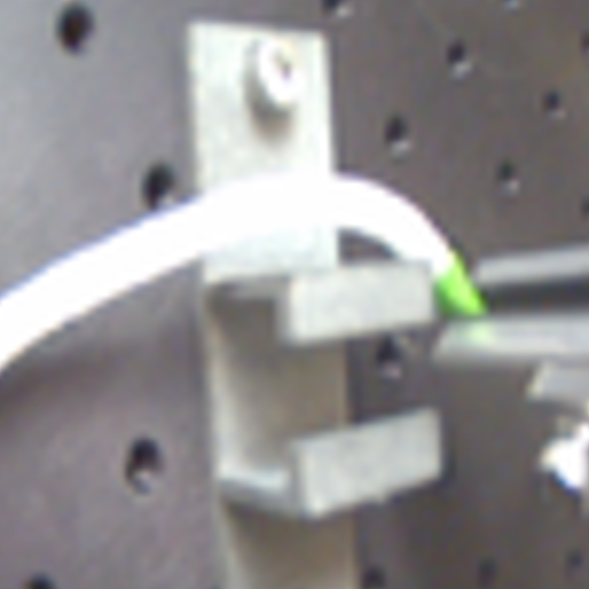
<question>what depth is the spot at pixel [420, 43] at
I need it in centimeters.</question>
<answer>about 17.6 centimeters</answer>
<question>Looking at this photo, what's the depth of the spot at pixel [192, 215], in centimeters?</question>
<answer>about 12.7 centimeters</answer>
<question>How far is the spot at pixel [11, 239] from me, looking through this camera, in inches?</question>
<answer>about 4.9 inches</answer>
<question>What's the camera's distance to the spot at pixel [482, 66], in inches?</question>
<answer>about 7.4 inches</answer>
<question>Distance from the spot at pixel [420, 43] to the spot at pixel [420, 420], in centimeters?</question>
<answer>about 6.9 centimeters</answer>
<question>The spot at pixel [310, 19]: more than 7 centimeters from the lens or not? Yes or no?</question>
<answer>yes</answer>
